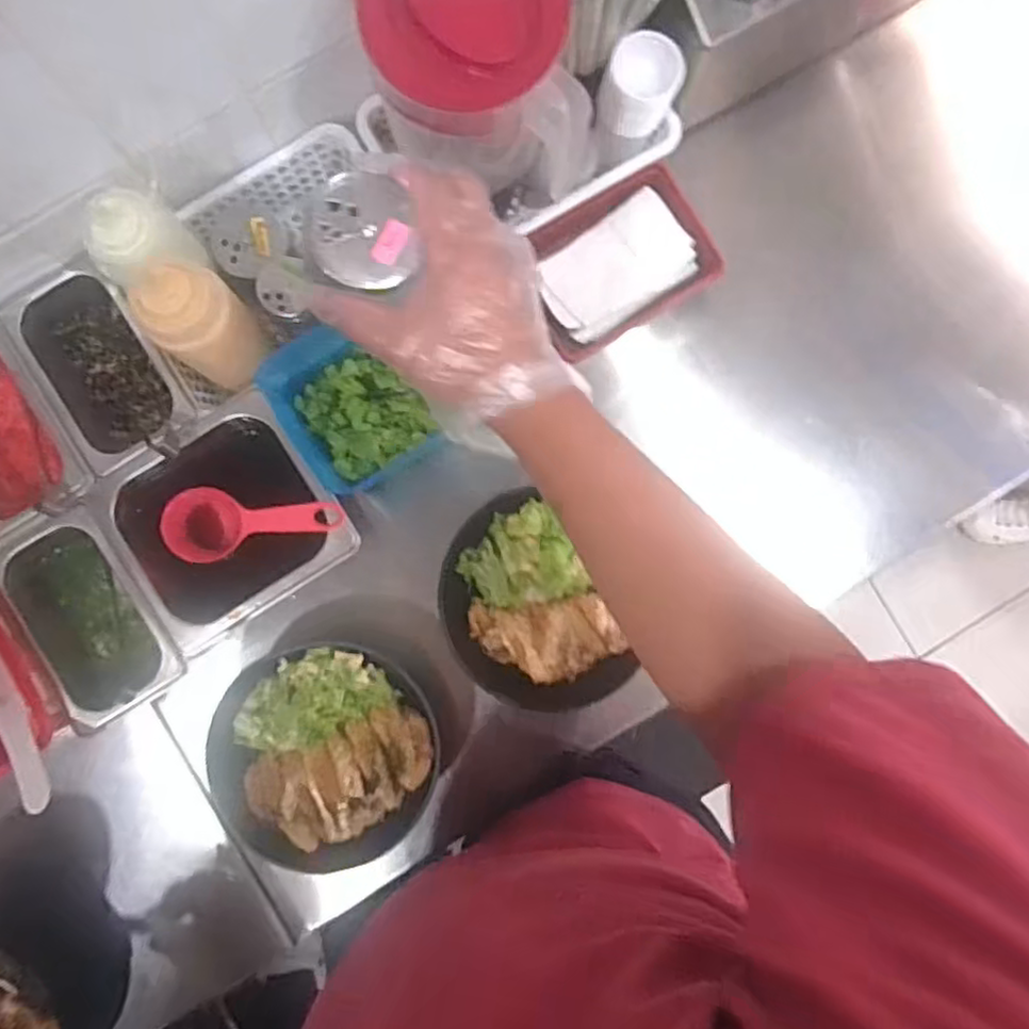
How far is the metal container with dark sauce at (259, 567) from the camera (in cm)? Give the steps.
Endpoints: (134, 579), (307, 466)
Physical span ≈ 17.9 cm
Span in pixels = √((307 − 134)² + (579 − 466)²) = 207 px
Focal length ≈ 730 px
Depth = focal length × physical span ÷ span in pixels = 730 × 17.9 ÷ 207 = 63.1 cm
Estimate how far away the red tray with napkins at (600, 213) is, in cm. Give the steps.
Endpoints: (544, 312), (698, 218)
Physical span ≈ 16.5 cm
Span in pixels = √((698 − 544)² + (312 − 218)²) = 180 px
Depth = focal length × physical span ÷ span in pixels = 730 × 16.5 ÷ 180 = 66.9 cm
